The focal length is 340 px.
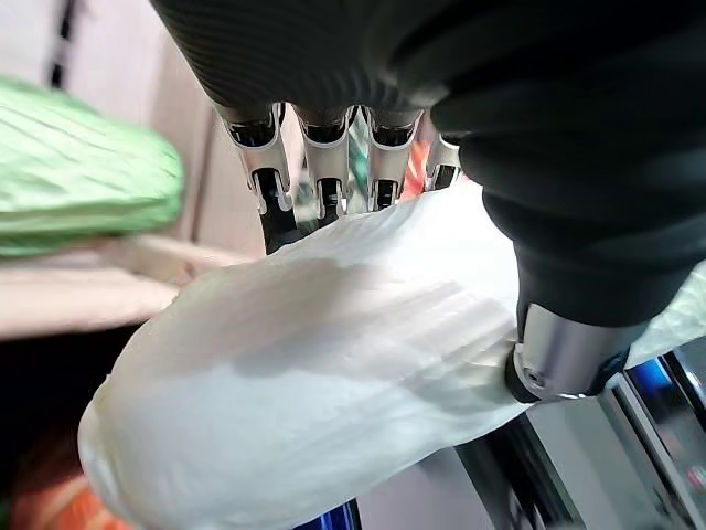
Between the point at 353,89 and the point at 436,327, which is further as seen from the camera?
the point at 436,327

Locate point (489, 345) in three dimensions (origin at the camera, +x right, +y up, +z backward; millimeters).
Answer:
(38, -18, -101)

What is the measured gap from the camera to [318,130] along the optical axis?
11.6 cm

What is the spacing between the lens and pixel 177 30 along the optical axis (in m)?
0.063

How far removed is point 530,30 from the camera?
0.128 feet

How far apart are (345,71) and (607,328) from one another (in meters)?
0.069

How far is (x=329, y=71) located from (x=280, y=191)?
0.082m

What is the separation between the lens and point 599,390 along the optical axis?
0.087 metres

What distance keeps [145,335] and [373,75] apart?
111mm

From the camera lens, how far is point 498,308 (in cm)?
10.4

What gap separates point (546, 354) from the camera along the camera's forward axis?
3.14 inches

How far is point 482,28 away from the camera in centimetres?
4.1

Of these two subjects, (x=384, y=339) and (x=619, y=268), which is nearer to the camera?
(x=619, y=268)

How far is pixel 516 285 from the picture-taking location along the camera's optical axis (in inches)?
4.26

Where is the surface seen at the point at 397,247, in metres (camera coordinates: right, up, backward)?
(0.012, 0.012, -0.111)

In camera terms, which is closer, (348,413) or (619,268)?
(619,268)

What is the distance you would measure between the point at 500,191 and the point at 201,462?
10.8cm

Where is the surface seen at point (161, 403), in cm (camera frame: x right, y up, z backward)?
(-6.0, -3.6, -10.5)

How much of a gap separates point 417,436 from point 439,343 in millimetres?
30

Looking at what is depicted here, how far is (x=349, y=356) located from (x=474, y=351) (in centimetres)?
3.7

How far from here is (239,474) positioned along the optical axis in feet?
0.334
